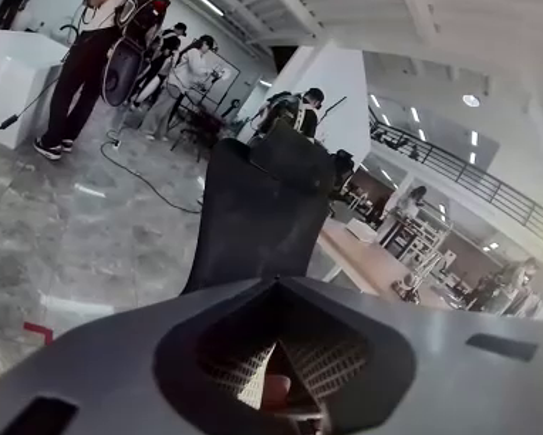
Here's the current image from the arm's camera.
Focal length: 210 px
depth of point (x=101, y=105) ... 2373 mm
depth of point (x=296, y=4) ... 2280 mm
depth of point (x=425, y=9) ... 1179 mm
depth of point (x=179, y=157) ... 2835 mm
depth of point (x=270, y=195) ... 696 mm
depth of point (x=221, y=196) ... 598 mm
